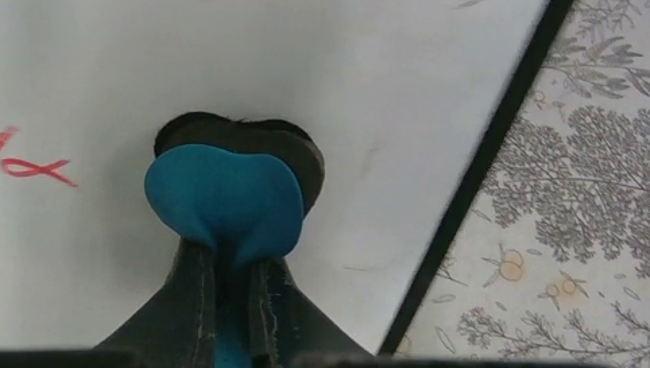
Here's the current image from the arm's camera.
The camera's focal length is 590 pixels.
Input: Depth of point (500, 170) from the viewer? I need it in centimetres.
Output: About 30.4 centimetres.
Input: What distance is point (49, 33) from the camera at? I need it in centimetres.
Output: About 11.3 centimetres.
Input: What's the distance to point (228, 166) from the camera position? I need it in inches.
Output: About 4.6 inches.
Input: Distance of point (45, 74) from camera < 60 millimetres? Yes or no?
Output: No.
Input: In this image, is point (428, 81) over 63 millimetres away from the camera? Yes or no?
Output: Yes.
